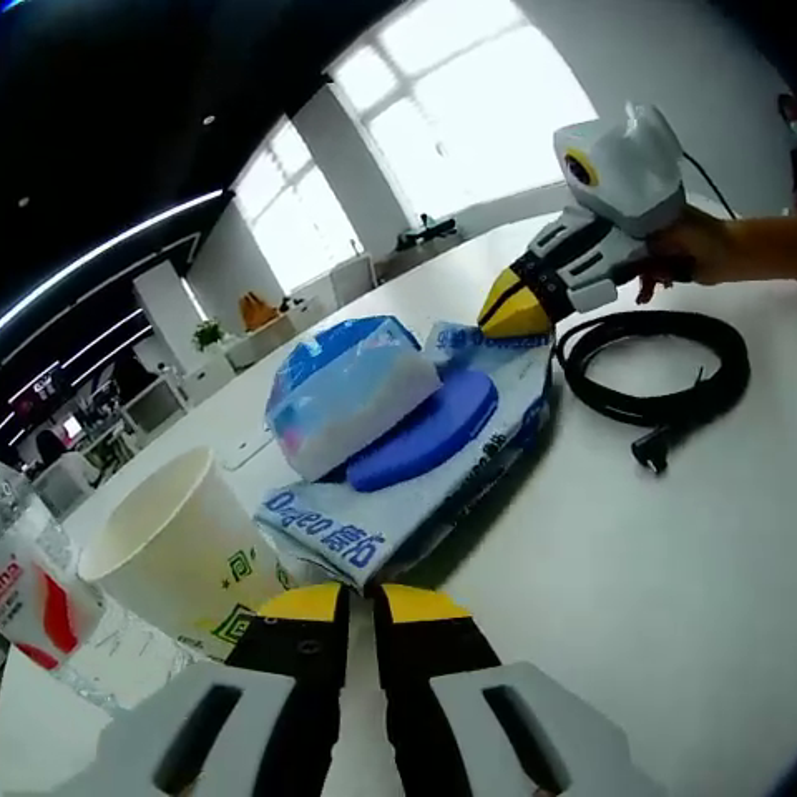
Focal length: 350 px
Sweeping across the image from its left edge, which of the white-and-blue tissue pack near (364,538) or the white paper cup would the gripper draw level with first?
the white paper cup
Which side should I shove the white paper cup from, right or left, so it slides out of the frame across the more distant side edge?
left
If depth keying removed only the more distant of the white paper cup and the blue plastic-wrapped tissue pack near (349,382), would the blue plastic-wrapped tissue pack near (349,382) disappear from the picture?
yes
If a photographer sorted just the blue plastic-wrapped tissue pack near (349,382) and the white paper cup into near and far layers, would the white paper cup go in the foreground or the background?
the foreground
